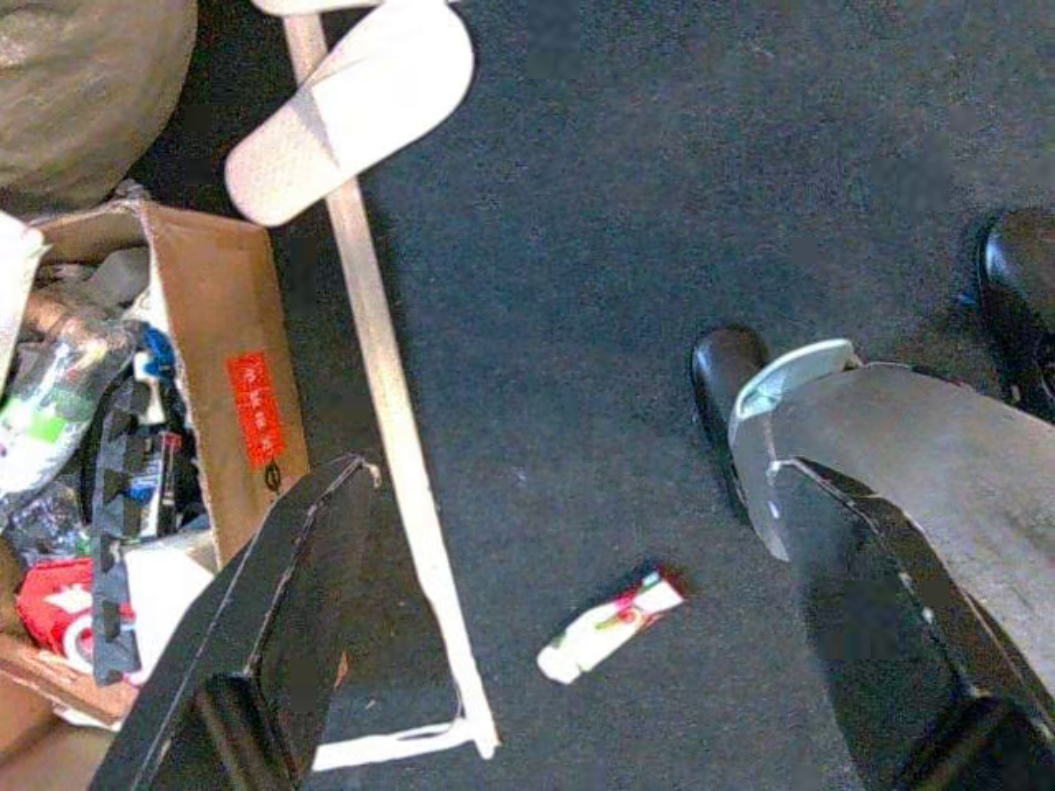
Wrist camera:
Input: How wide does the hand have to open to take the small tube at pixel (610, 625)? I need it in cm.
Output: Approximately 4.4cm
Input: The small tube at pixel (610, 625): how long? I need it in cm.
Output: Approximately 16.0cm
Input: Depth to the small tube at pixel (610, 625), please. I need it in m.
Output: Approximately 0.631m
